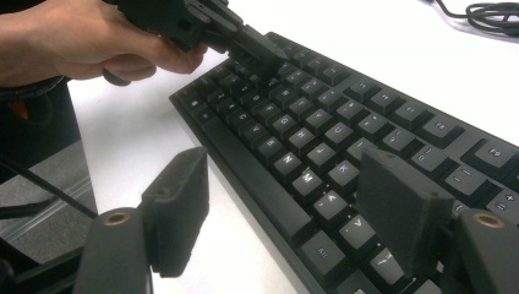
Q1. I'd like to know the width of the space bar near (290, 219).
A1. 2 cm

Q2. whats closer to the camera the black keyboard near (285, 130) or the space bar near (290, 219)
A2. the space bar

